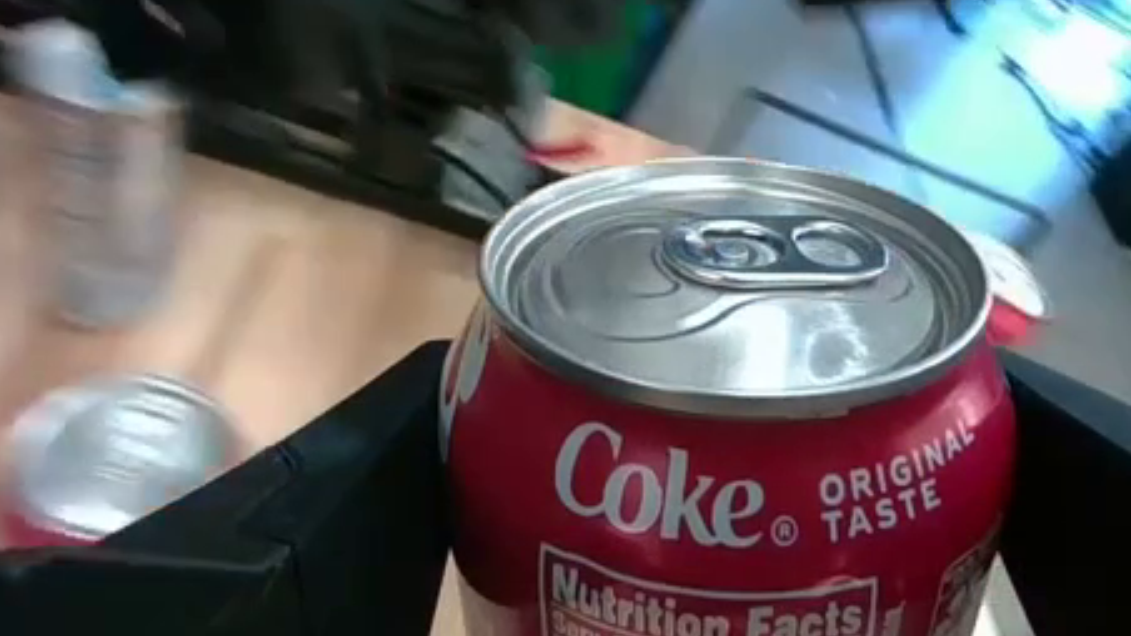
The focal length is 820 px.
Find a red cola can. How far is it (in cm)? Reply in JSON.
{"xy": [729, 421], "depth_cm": 7.0}
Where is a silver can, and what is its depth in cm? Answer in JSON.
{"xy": [111, 133], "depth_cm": 30.7}
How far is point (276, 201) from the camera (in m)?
0.477
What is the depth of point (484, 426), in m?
0.079
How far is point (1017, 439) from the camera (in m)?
0.089
